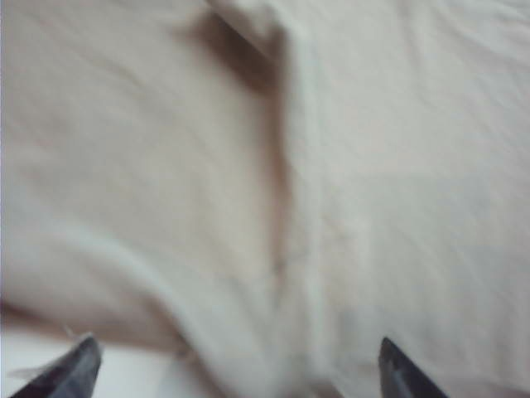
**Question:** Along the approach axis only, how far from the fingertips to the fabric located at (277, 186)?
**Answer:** 11.9 centimetres

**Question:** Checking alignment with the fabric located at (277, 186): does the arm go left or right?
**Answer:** right

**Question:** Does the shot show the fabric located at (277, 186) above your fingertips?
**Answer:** yes

